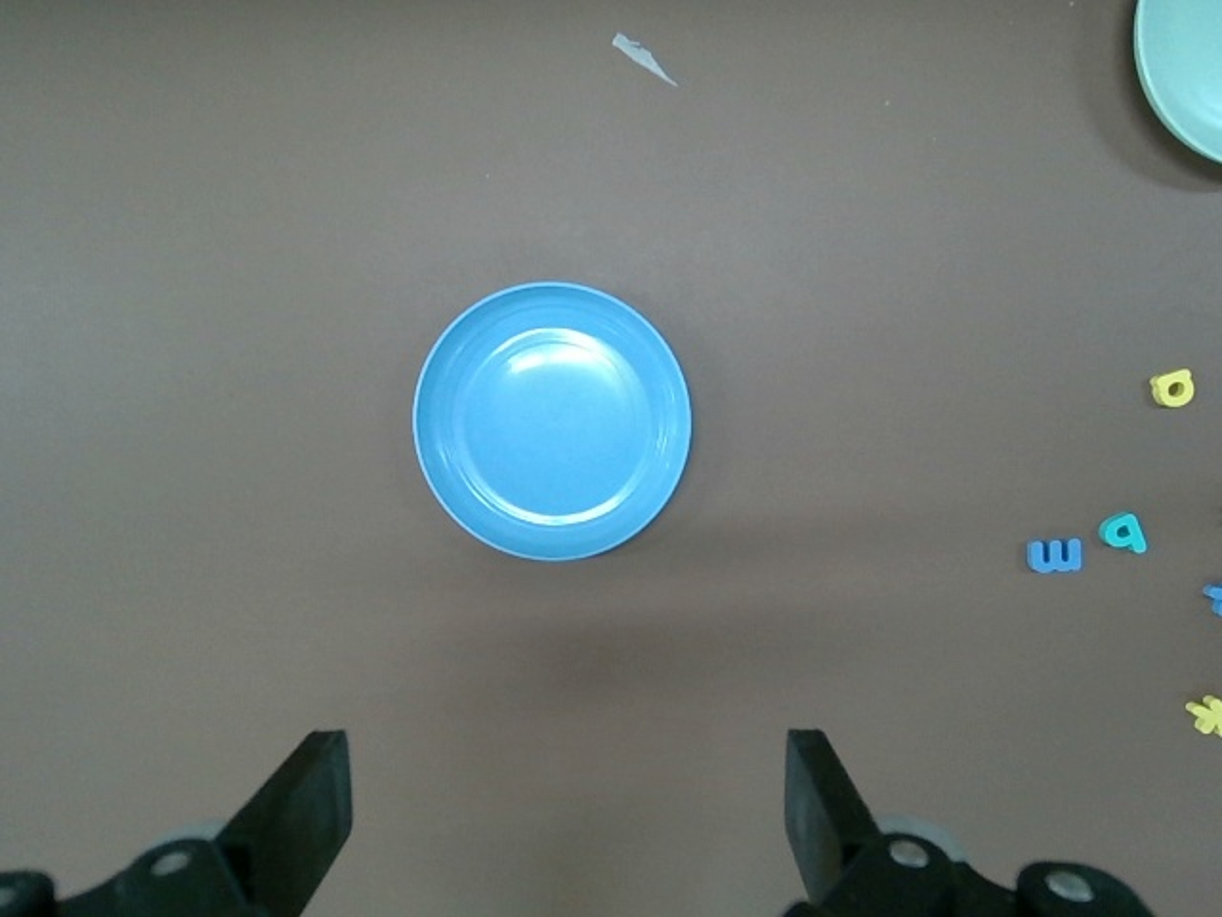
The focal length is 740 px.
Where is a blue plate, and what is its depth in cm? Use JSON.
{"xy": [554, 409], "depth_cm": 54.1}
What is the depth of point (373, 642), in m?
0.573
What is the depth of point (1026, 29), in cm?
50.4
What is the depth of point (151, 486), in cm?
56.5
